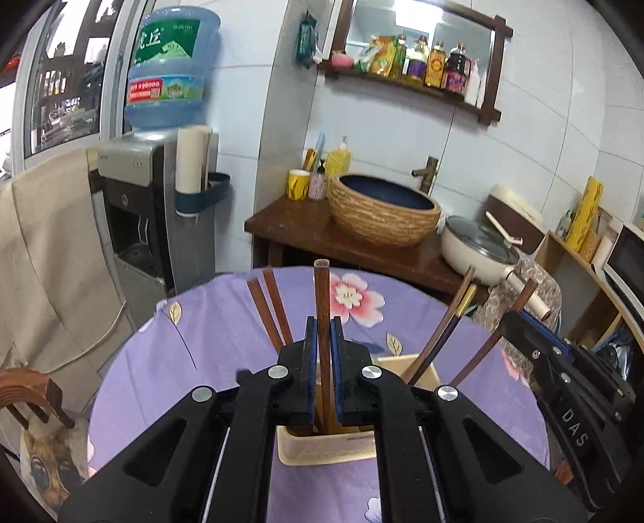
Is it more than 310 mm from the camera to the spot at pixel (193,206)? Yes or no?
Yes
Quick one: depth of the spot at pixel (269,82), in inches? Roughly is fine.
22 in
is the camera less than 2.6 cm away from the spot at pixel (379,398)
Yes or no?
No
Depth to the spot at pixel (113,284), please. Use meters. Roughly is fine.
0.73 m
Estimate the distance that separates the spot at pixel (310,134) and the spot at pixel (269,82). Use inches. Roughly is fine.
17 in
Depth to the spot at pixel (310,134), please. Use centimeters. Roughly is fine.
100 cm
